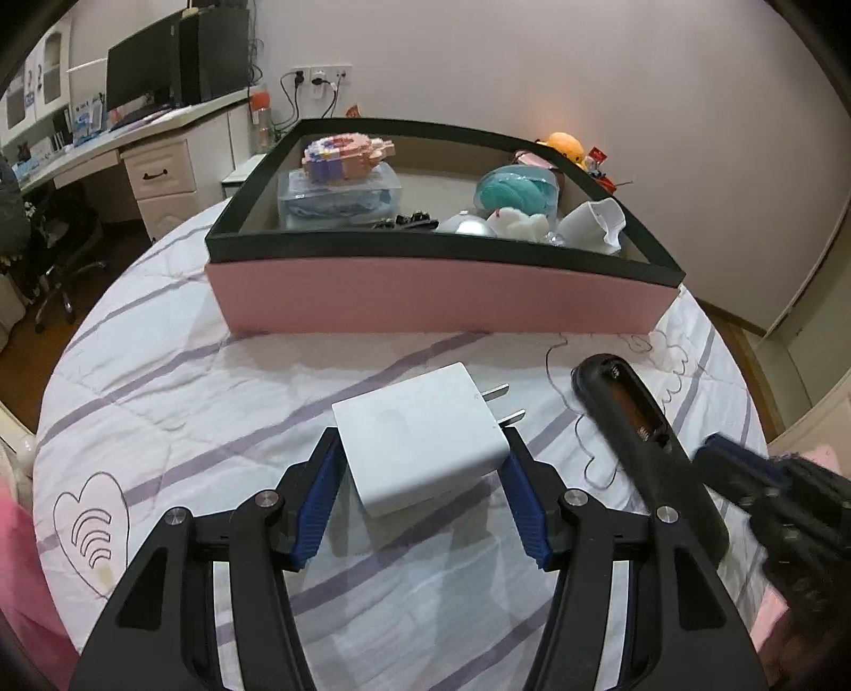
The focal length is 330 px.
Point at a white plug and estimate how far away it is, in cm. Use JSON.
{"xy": [420, 437], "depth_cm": 10.3}
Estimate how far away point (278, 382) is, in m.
0.14
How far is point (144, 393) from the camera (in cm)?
12.3
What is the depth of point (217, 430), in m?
0.12
